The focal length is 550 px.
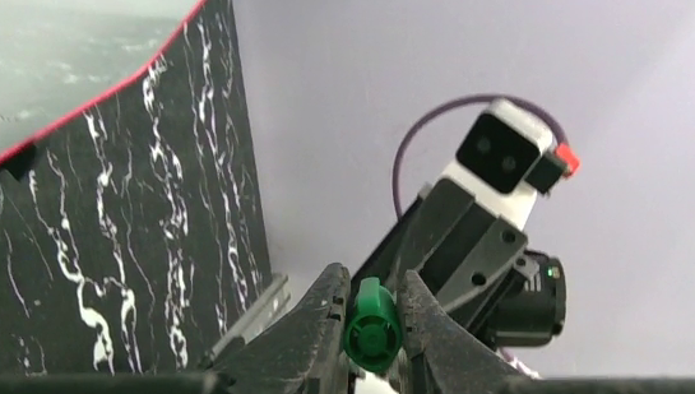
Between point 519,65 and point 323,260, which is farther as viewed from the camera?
point 323,260

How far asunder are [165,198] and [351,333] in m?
0.440

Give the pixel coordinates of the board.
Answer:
(4,18)

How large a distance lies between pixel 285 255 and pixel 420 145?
25.5 centimetres

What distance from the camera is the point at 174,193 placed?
53.4 centimetres

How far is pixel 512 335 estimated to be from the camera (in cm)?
37.1

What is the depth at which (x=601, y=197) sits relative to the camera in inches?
28.47

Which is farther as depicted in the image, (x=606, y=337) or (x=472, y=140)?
(x=606, y=337)

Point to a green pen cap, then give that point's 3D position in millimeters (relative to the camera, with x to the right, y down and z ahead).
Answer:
(371, 328), at (5, 27, 114)

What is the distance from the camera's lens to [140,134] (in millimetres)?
486

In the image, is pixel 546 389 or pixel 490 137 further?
pixel 490 137

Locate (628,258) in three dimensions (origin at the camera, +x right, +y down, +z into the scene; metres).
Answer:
(0.387, 0.084, 0.732)

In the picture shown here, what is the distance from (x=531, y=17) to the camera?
697 millimetres

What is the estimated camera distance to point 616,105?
69.8 cm

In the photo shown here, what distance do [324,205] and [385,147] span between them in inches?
4.78

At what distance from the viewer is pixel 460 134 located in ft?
2.423

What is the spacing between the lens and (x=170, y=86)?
54.4cm

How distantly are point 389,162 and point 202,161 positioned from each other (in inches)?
10.60

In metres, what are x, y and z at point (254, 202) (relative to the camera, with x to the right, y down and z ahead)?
(-0.122, 0.007, 0.745)
